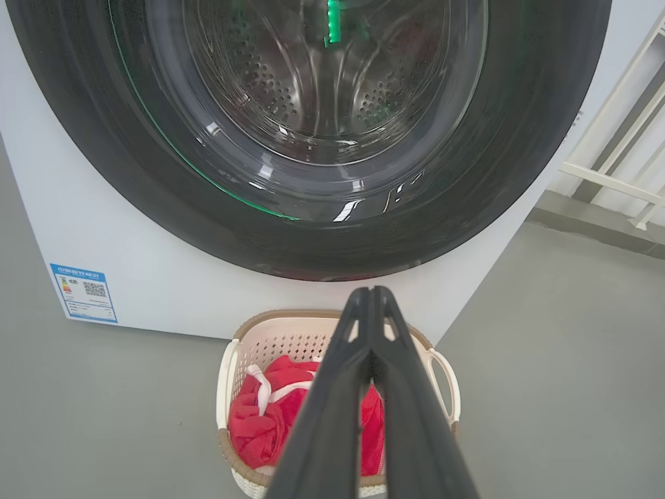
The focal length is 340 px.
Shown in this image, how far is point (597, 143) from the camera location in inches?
49.70

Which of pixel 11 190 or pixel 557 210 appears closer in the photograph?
pixel 11 190

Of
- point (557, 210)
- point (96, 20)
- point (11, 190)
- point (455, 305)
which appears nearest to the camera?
point (96, 20)

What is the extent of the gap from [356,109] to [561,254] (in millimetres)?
1123

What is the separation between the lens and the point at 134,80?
1.036ft

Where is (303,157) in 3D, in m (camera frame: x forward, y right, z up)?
(0.409, -0.034, 0.111)

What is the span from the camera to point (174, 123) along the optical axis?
1.137 feet

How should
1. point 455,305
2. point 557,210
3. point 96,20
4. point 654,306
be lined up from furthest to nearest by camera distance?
point 557,210
point 654,306
point 455,305
point 96,20

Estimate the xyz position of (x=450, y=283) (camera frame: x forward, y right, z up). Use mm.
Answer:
(497, 179, -51)

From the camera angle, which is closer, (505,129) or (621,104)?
(505,129)

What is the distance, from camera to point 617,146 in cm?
121.4

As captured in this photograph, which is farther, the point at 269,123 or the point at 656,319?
the point at 656,319

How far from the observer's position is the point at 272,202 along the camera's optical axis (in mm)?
395

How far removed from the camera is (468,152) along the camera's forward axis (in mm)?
333

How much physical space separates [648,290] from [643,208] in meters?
0.465

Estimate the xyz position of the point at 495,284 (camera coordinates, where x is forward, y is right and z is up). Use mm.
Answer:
(910, 460, -99)

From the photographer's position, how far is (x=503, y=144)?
31.9 cm

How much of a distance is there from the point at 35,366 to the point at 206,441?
27.1 cm

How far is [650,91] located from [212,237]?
1.587 metres

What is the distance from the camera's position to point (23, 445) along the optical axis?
0.436 m

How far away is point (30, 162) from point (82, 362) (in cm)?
30.1

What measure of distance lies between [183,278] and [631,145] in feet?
5.401

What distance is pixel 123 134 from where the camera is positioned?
33.2 cm
